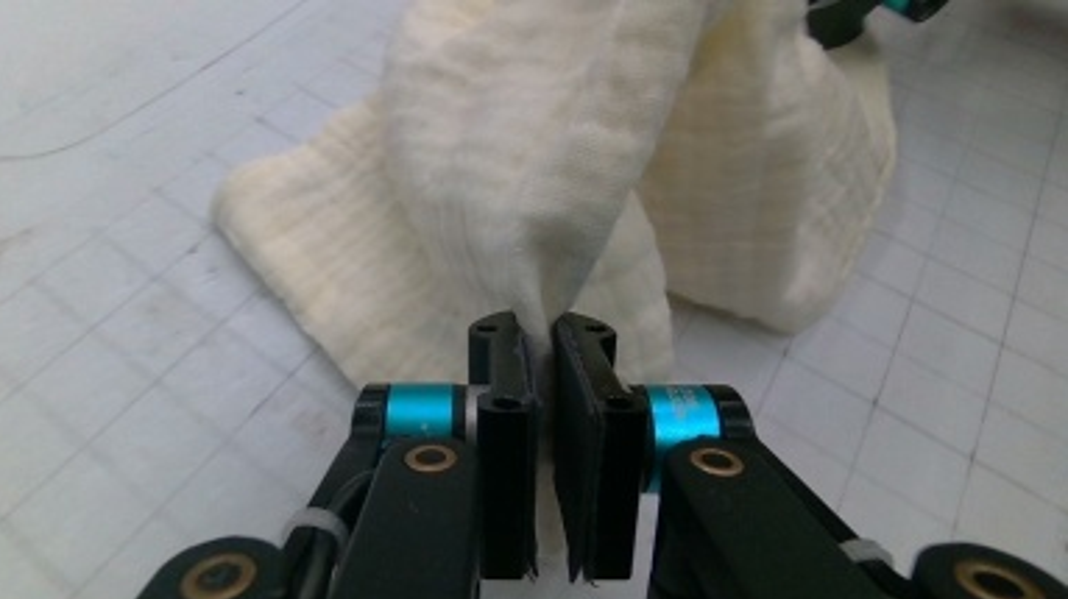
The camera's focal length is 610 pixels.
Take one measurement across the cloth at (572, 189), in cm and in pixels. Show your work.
Physical span ≈ 19.8 cm
Opposite edges: (218, 196), (884, 184)
Span in pixels = √((884 − 218)² + (196 − 184)²) = 666 px
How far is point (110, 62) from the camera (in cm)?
20.0
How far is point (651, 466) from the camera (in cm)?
7.9
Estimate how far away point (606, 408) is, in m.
0.077
